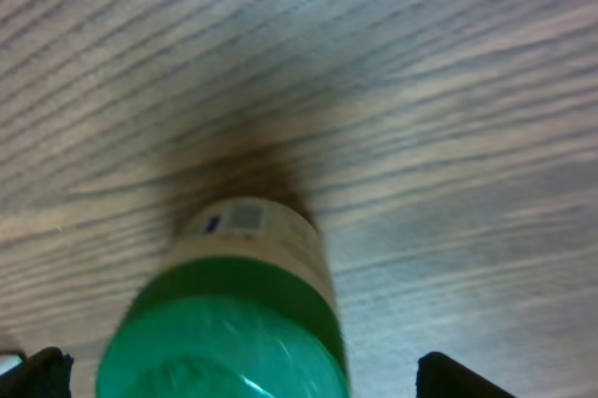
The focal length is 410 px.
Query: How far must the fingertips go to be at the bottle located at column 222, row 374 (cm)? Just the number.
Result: 0.8
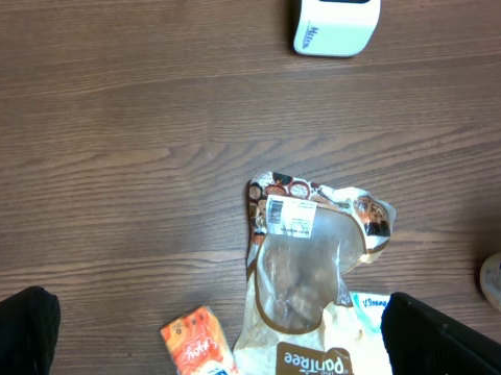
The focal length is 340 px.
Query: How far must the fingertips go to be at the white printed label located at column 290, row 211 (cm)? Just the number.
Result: 24.2
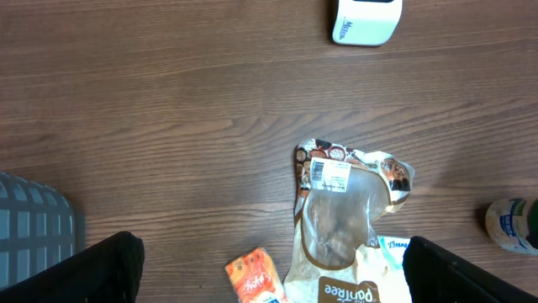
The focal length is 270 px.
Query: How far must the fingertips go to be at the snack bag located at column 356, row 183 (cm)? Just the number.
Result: 23.6
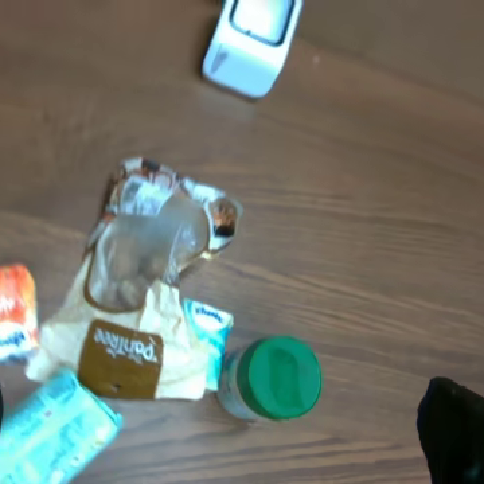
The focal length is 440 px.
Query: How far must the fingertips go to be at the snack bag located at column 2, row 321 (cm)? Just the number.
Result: 30.8
